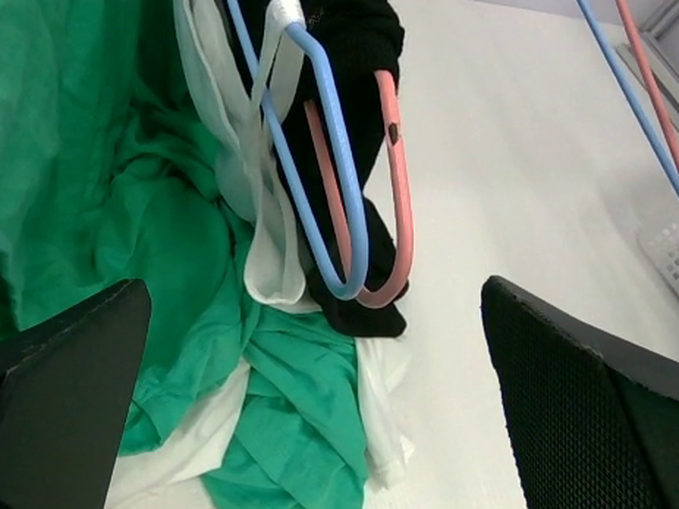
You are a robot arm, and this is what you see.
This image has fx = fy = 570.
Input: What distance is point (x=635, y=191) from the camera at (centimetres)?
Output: Close to 73 centimetres.
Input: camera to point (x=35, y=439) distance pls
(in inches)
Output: Point (x=35, y=439) sits about 4 inches away.
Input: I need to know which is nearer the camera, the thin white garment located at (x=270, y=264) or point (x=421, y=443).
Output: Going with the thin white garment located at (x=270, y=264).
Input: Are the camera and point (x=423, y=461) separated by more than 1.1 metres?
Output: Nope
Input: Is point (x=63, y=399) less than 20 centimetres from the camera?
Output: Yep
